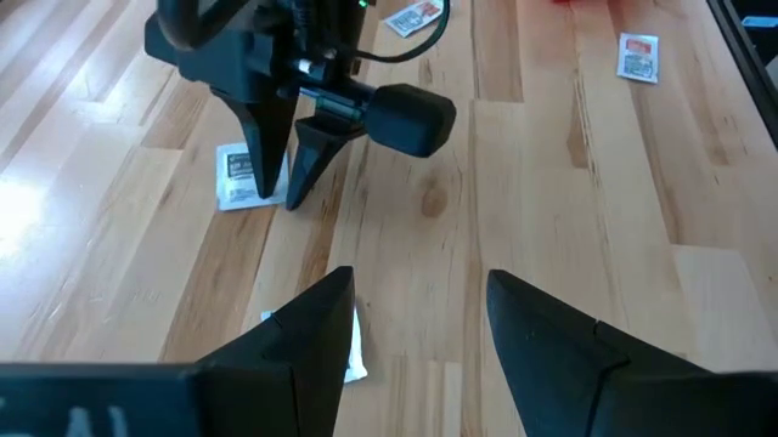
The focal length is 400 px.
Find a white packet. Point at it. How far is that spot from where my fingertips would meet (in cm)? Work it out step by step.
Where the fingertips would meet: pixel (428, 290), depth ≈ 11.0 cm
White packet: pixel (638, 46), depth ≈ 35.4 cm
Ahead = object depth − fingertip depth = 35.4 − 11.0 = 24.4 cm
Right of the fingertips ≈ 21.4 cm
Down from the fingertips ≈ -17.8 cm
Distance = √(ahead² + right² + down²) = √(24.4² + 21.4² + (-17.8)²) = 37.0 cm
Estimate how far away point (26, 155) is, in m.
0.31
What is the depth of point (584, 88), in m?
0.33
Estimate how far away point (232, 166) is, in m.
0.30
